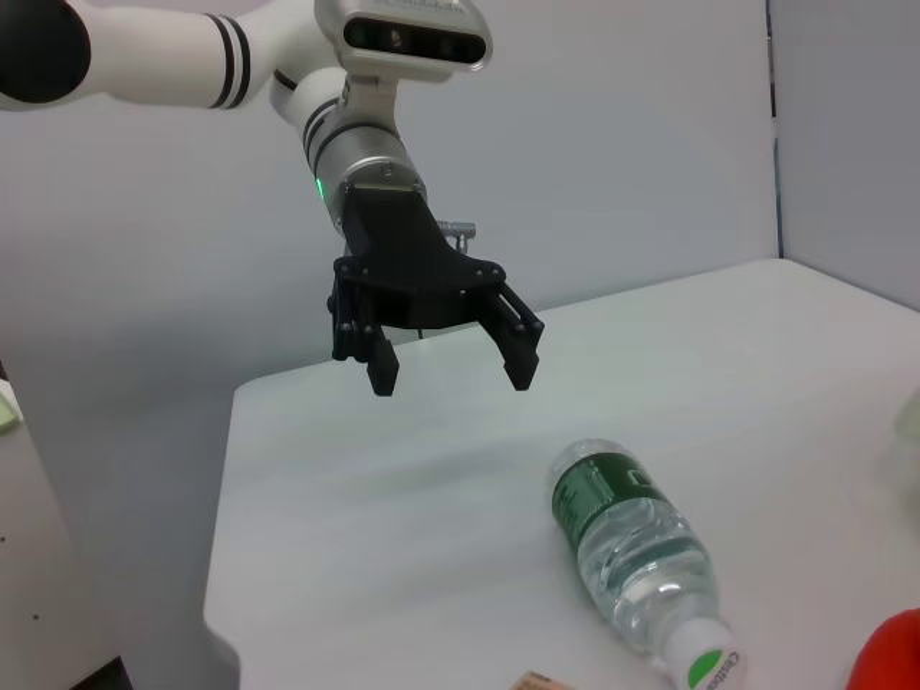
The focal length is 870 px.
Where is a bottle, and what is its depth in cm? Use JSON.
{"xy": [633, 554], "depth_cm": 41.9}
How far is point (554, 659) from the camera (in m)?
0.433
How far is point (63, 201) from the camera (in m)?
0.799
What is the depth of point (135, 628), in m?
0.966
